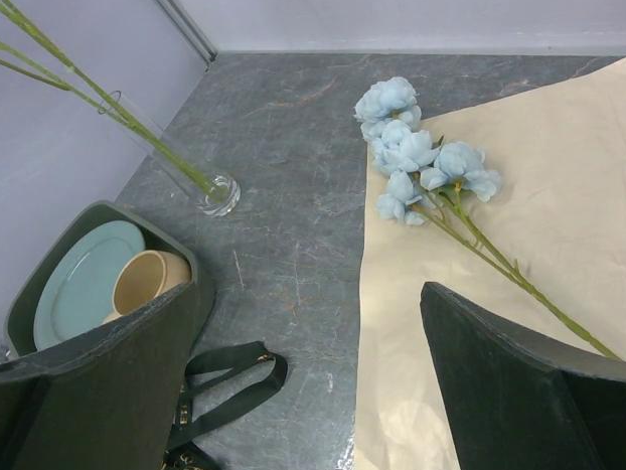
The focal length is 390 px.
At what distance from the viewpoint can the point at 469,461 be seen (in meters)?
0.10

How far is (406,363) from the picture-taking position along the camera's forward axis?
0.37 metres

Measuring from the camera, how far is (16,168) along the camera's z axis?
678 mm

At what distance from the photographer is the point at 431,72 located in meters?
0.54

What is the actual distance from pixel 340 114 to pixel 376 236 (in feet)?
0.73

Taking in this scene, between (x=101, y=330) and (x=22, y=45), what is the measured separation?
76.6cm

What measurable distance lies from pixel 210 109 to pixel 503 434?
76.3 cm

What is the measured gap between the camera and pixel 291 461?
0.38 m

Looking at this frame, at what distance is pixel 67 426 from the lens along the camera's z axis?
0.07 m

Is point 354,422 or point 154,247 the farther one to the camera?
point 154,247

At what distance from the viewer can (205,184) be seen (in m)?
0.56

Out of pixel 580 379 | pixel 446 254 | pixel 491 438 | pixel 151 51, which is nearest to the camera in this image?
pixel 580 379

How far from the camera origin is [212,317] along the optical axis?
1.674 ft

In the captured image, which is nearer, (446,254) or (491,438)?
(491,438)

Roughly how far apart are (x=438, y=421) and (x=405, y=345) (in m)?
0.07

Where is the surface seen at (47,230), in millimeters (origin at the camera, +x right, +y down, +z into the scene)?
(-504, -8, 743)

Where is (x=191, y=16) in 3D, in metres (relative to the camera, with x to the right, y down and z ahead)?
(-0.252, -0.454, 0.813)

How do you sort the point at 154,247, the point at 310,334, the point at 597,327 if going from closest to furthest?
the point at 597,327
the point at 310,334
the point at 154,247

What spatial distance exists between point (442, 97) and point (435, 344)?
0.45m

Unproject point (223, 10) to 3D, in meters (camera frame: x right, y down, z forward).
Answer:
(-0.170, -0.428, 0.746)

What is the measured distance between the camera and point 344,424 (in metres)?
0.38

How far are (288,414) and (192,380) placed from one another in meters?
0.14

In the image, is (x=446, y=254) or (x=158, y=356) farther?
(x=446, y=254)
